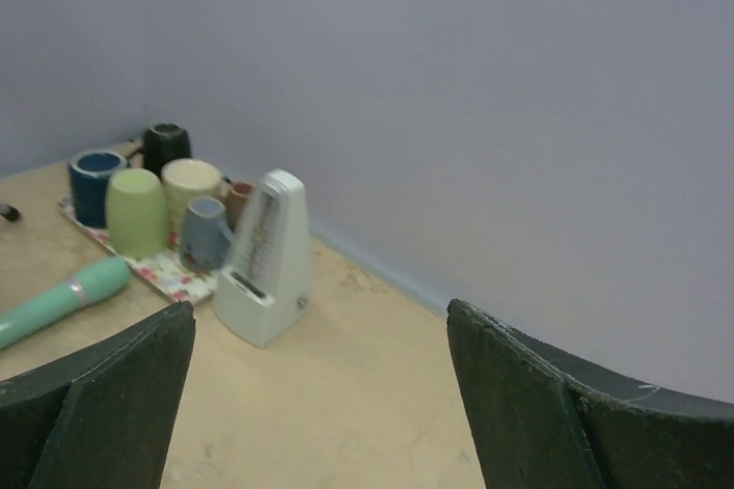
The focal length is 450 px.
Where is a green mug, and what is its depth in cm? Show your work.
Pixel: (135, 192)
Edge pixels: (137, 168), (137, 259)
Size in pixels = 259 - 168 = 91 px
Real size ≈ 12.2 cm
Depth = focal length · real size / size in pixels = 450 · 12.2 / 91 = 60.3 cm
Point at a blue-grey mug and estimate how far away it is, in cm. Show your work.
Pixel: (206, 234)
Edge pixels: (197, 270), (216, 199)
Size in pixels = √((216 - 197)² + (270 - 199)²) = 73 px
Real size ≈ 10.1 cm
Depth = focal length · real size / size in pixels = 450 · 10.1 / 73 = 62.3 cm
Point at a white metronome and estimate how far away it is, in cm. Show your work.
Pixel: (264, 279)
Edge pixels: (234, 244), (311, 274)
Size in pixels = √((311 - 234)² + (274 - 244)²) = 83 px
Real size ≈ 9.9 cm
Depth = focal length · real size / size in pixels = 450 · 9.9 / 83 = 53.7 cm
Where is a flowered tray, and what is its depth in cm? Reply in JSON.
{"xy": [181, 284], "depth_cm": 59.9}
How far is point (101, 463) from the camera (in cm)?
8.7
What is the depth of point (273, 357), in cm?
54.4
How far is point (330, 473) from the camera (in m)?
0.447
